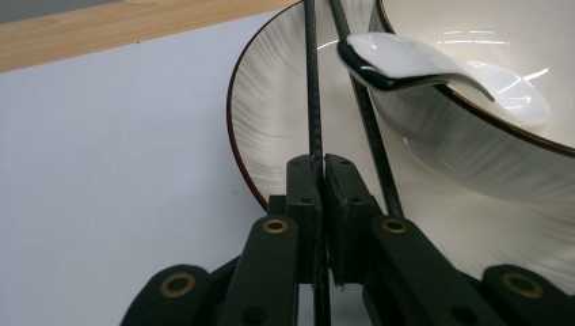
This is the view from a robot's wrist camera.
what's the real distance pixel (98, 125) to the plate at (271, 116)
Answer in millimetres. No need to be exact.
102 millimeters
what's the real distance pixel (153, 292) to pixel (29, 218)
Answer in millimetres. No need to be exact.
132 millimeters
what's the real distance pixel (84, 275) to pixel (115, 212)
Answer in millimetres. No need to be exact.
29 millimeters
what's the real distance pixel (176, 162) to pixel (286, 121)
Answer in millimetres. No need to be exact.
61 millimeters
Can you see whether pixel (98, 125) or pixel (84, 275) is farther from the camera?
Pixel (98, 125)
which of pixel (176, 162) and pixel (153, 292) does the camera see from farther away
Pixel (176, 162)
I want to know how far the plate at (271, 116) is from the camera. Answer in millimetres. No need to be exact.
149 millimeters
